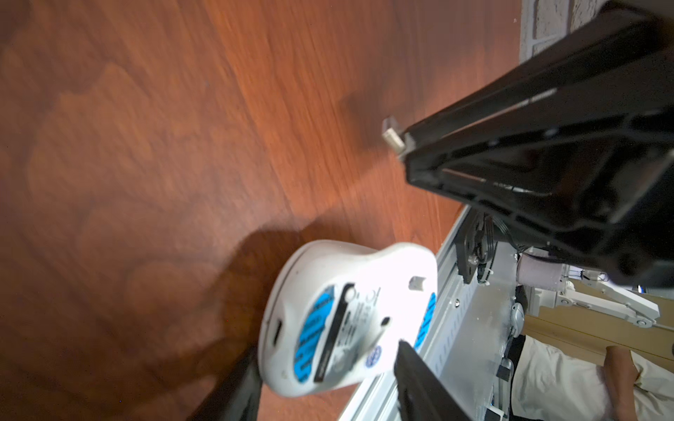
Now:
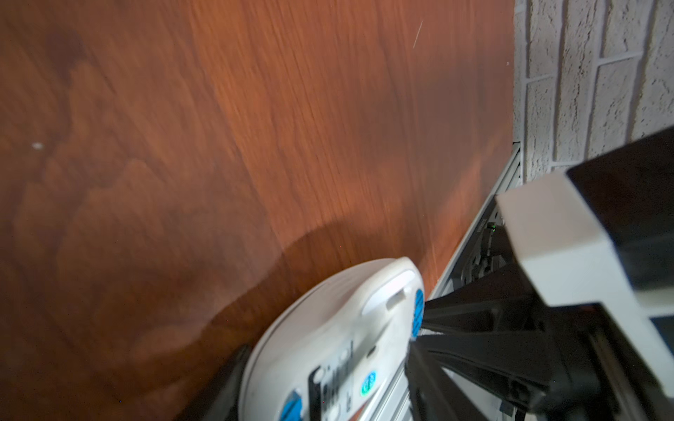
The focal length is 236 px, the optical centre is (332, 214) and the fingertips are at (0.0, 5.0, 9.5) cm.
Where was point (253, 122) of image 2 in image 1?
[248, 41]
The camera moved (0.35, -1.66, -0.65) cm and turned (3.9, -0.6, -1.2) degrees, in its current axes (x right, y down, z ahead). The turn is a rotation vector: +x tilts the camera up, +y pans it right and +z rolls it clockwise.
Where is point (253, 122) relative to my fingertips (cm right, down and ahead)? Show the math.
In image 1: (248, 41)
Lens distortion: small
Without the rotation = (248, 41) rotated by (-3.9, 0.6, 1.2) degrees = (258, 64)
Disparity in y = 64 − 122 = -58 px
Pixels from centre = 64 − 214 = -150 px
Depth = (focal length × move down − pixels from centre × move ahead) / disparity = (236 × (-1.66) − (-150) × (-0.65)) / (-58) = (-391.76 − 97.5) / (-58) = -489.26 / (-58) = 8.4 cm
Right of the camera ≈ -2.8 cm
Down from the camera ≈ -3.1 cm
Offset = (right, down, depth) − fingertips = (-2.8, -3.1, 8.4) − (0.0, 5.0, 9.5) = (-2.8, -8.1, -1.1) cm
Between the fingers? no
